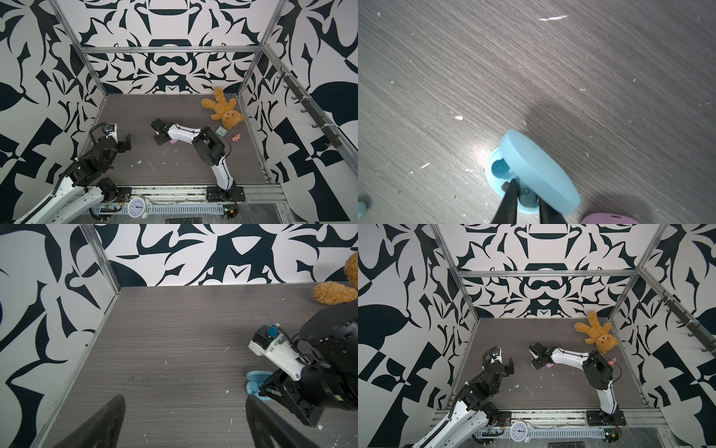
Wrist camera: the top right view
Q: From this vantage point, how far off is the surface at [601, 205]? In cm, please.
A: 11.2
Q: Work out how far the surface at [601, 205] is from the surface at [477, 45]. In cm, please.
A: 17.3
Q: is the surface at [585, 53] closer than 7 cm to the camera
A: no
